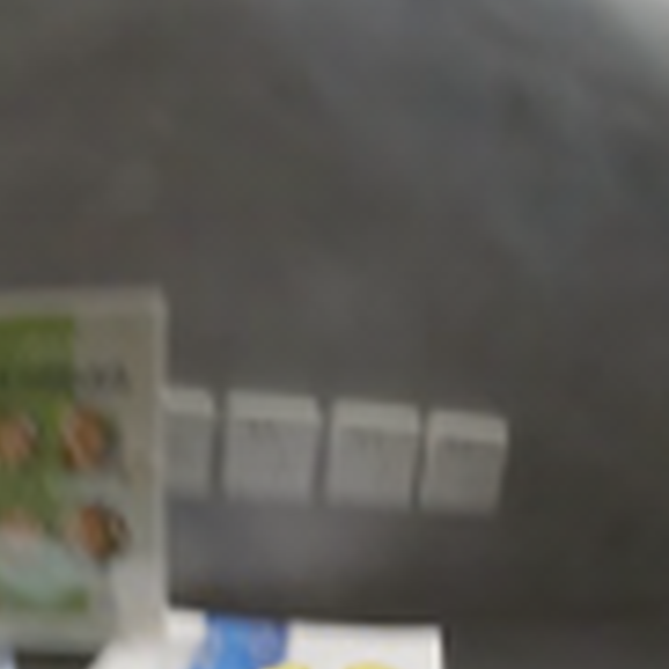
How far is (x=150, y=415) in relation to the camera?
0.516 m

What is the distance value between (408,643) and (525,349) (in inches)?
13.04

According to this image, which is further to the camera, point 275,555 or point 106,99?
point 275,555

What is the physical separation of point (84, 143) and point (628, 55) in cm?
63.5

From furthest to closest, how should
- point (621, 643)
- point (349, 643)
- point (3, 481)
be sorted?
point (621, 643)
point (349, 643)
point (3, 481)

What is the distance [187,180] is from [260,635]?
0.436m

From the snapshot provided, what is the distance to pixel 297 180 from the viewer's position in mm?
618

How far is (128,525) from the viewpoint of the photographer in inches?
20.31

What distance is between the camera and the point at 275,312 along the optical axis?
0.618m

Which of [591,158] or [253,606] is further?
[591,158]

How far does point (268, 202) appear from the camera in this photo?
0.613 m

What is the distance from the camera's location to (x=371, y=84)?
24.79 inches

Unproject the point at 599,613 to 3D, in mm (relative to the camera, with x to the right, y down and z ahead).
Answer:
(345, 336, 716)

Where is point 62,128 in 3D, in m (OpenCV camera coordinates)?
(-0.255, -0.216, 0.567)

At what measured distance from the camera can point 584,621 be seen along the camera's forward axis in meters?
0.706

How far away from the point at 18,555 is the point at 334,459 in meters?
0.317

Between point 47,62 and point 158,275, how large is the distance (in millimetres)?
260

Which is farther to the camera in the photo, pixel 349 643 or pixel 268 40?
pixel 268 40

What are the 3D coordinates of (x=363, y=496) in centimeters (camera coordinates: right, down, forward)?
(3.0, 16.2, 63.7)

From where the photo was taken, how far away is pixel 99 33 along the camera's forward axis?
0.569 m

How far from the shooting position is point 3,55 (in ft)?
1.800

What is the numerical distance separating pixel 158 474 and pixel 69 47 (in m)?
0.436

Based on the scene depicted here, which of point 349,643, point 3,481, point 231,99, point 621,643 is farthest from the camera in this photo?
point 621,643
